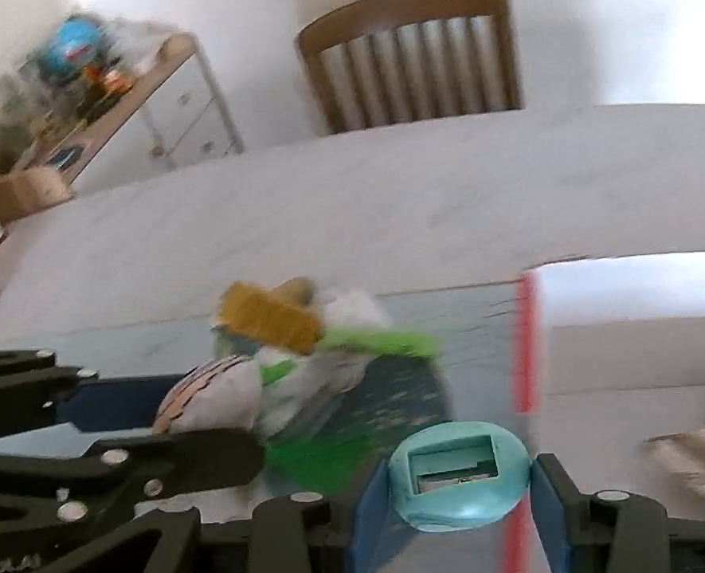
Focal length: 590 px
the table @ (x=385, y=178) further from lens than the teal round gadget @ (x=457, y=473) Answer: Yes.
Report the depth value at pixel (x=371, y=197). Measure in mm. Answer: 610 mm.
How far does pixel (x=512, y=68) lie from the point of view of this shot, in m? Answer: 1.143 m.
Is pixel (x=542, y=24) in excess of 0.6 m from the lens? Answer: Yes.
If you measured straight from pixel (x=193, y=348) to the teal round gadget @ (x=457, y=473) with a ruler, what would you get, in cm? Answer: 42.3 cm.
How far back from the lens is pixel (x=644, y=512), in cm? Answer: 8.3 cm.
